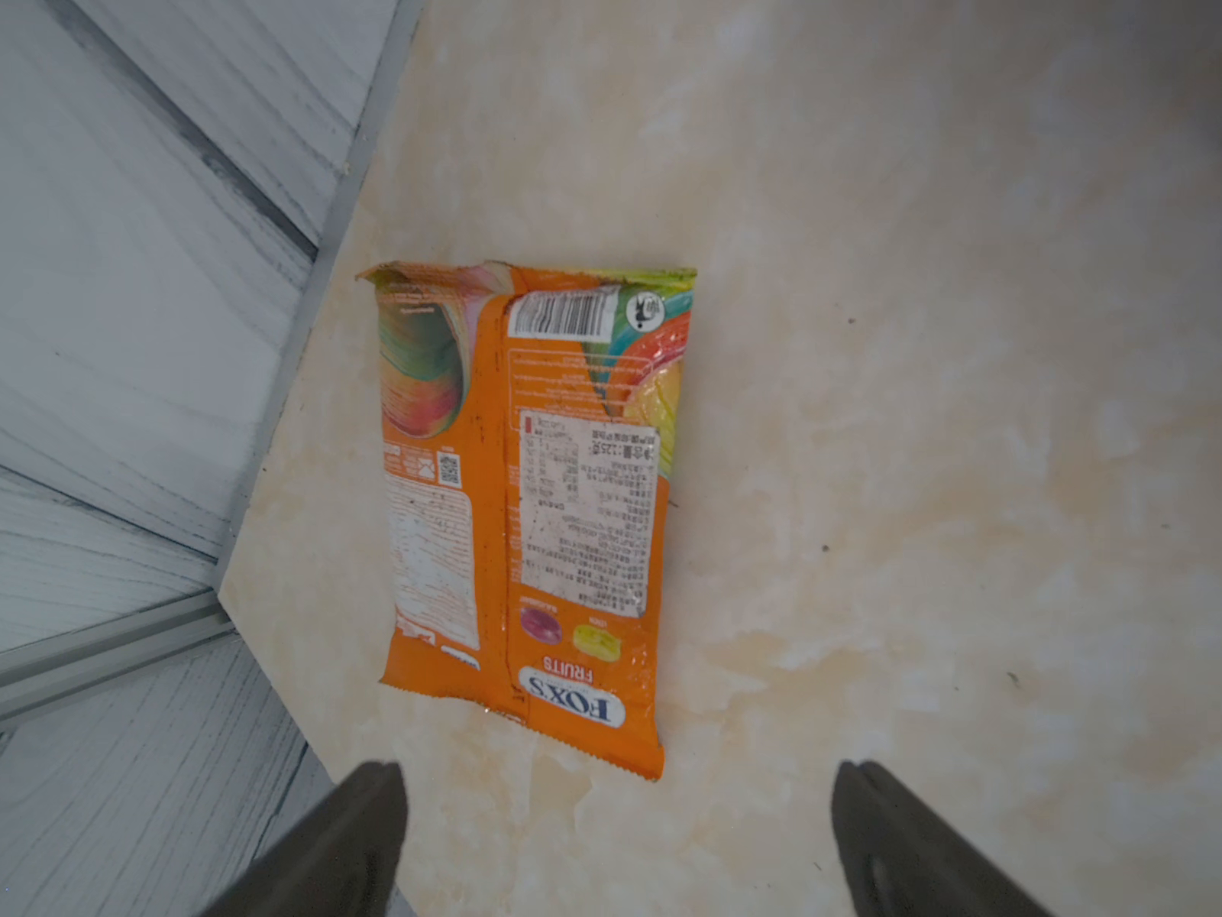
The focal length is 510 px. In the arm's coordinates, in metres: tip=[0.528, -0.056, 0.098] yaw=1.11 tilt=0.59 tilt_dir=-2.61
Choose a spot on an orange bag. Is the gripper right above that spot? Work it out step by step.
Orange bag: pixel (528, 492)
Where the gripper would land: (726, 610)
Error right in the picture ≈ -0.062 m
Error up in the picture ≈ 0.034 m
Picture right, in the arm's axes = (cos(yaw), sin(yaw)) = (cos(1.11), sin(1.11)) = (0.445, 0.896)
Picture up, in the arm's axes = (-sin(yaw), cos(yaw)) = (-0.896, 0.445)
Move = error right · picture right + error up · picture up = -0.062 · (0.445, 0.896) + 0.034 · (-0.896, 0.445) = (-0.058, -0.040) m
New position = tip + move = (0.528, -0.056) + (-0.058, -0.040) = (0.470, -0.096) m
Distance to move = √((-0.058)² + (-0.040)²) = 0.070 m
Lined up (within 0.02 m)? 0.070 ≥ 0.02, so no
